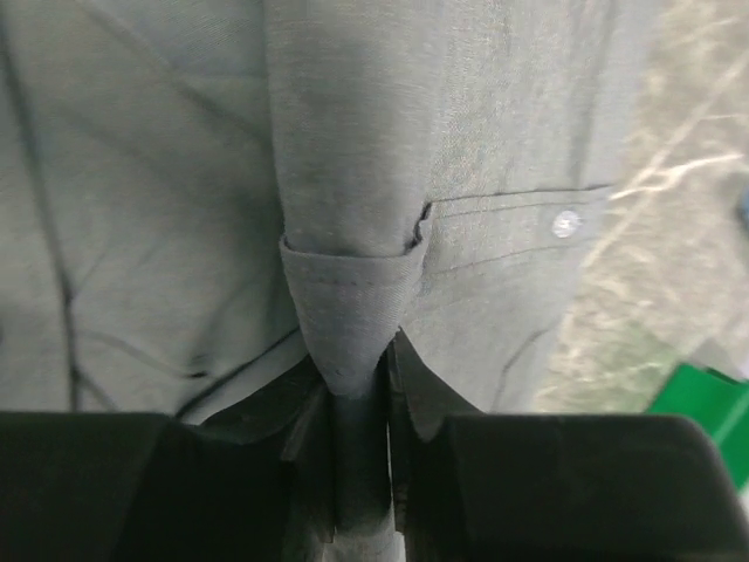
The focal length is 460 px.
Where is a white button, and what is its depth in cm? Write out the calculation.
Pixel: (568, 221)
Opposite edges: (555, 235), (577, 213)
Size in the image = sqrt((577 - 555)^2 + (235 - 213)^2) = 31 px
Real size ≈ 1.8 cm
Depth = focal length * real size / size in the image = 460 * 1.8 / 31 = 26.7 cm
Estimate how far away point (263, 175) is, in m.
0.158
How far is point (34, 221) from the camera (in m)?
0.133
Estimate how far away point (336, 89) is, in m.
0.114
